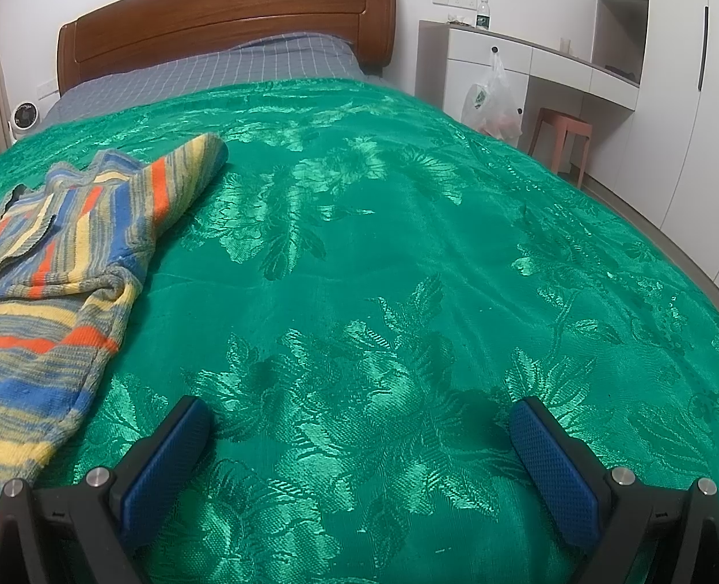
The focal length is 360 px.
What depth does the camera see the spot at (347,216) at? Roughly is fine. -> 198 millimetres
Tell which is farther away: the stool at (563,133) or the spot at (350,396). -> the stool at (563,133)
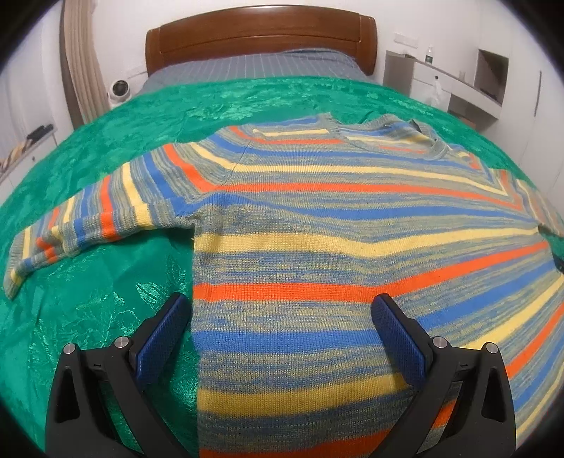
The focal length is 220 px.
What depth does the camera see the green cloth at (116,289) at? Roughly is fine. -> 94 millimetres
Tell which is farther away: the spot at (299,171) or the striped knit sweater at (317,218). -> the spot at (299,171)
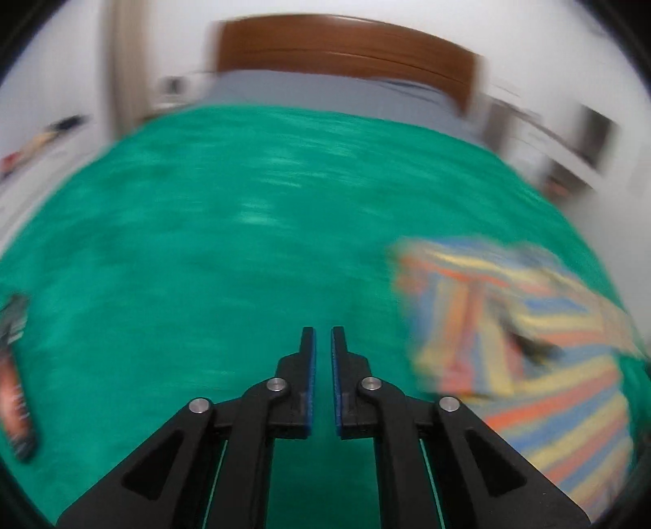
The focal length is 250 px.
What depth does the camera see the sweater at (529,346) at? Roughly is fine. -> 190 millimetres
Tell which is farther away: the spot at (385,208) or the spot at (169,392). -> the spot at (385,208)
